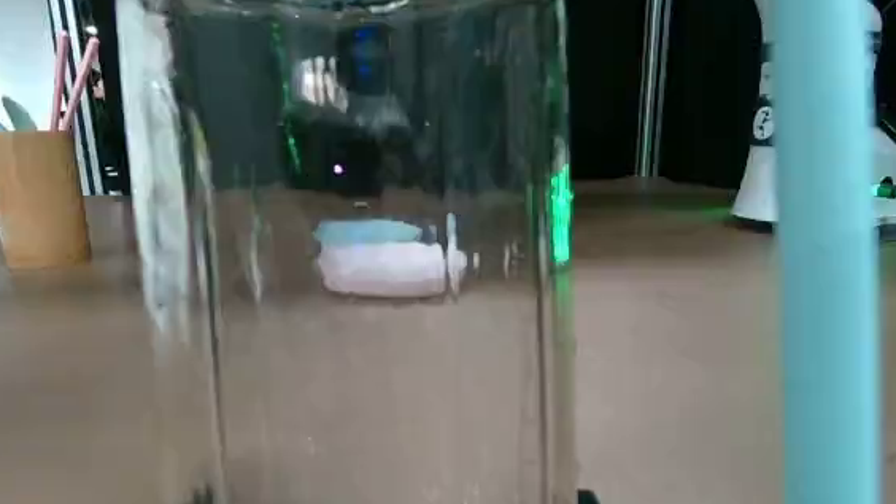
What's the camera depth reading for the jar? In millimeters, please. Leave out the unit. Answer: 106
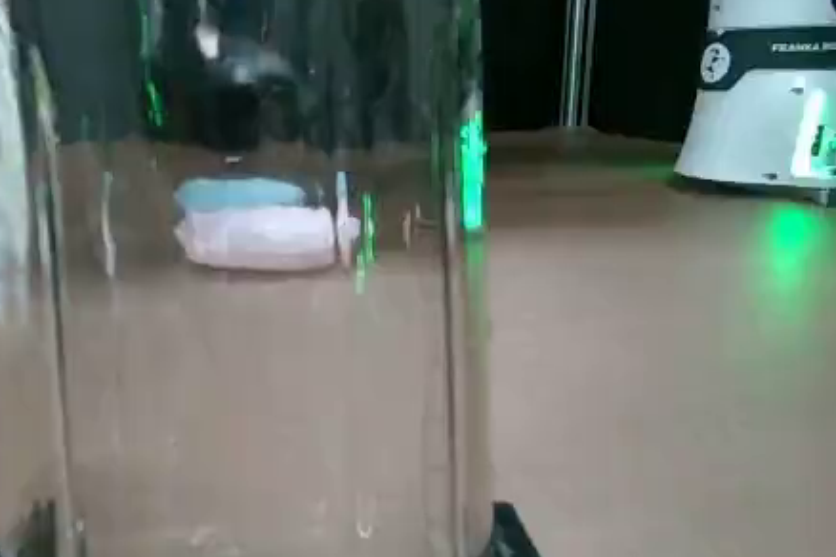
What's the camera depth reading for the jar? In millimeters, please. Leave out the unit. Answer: 92
